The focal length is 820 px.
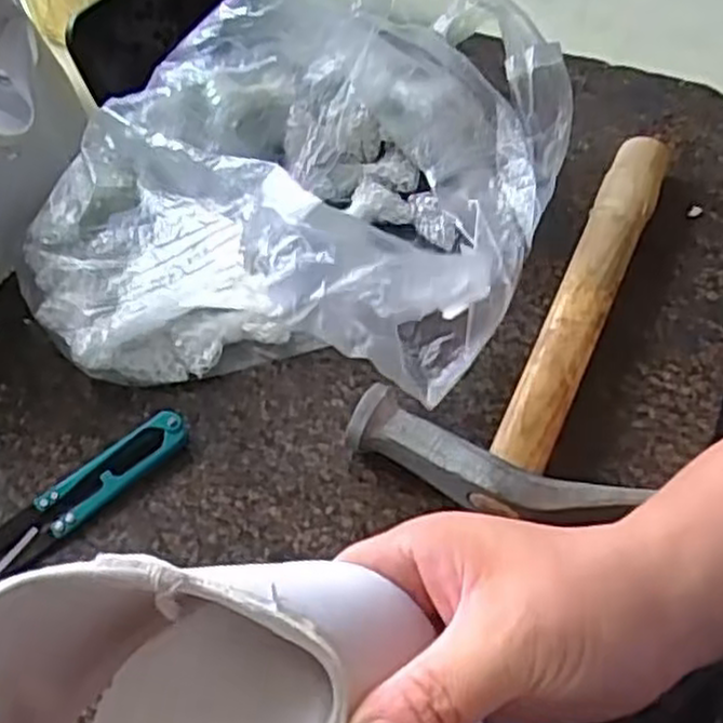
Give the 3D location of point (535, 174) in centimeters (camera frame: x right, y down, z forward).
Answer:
(8.8, -9.5, 41.8)

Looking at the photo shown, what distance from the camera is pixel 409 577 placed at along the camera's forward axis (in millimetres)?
271

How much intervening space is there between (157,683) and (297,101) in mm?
310

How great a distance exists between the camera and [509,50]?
42.9cm

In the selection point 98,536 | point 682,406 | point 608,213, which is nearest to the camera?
point 98,536

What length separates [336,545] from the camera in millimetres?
334

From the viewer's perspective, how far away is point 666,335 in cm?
39.6

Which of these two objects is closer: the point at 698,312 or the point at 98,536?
the point at 98,536

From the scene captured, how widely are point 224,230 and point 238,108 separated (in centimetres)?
9.6

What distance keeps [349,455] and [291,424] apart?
0.031 meters

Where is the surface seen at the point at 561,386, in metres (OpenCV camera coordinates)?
(0.084, 0.010, 0.356)

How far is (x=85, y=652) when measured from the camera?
0.776 feet

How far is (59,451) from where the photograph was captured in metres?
0.359

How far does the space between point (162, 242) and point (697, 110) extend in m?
0.336

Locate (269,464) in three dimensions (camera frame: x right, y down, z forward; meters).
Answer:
(-0.040, 0.044, 0.356)

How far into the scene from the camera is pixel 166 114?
1.346ft

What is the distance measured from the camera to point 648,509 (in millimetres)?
290

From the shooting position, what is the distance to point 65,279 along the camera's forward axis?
0.380 metres

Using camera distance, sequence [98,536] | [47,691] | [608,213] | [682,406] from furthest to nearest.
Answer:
[608,213] → [682,406] → [98,536] → [47,691]

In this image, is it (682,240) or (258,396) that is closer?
(258,396)

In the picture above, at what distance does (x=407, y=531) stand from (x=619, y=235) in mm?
209

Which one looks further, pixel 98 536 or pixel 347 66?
pixel 347 66

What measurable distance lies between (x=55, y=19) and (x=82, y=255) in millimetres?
263
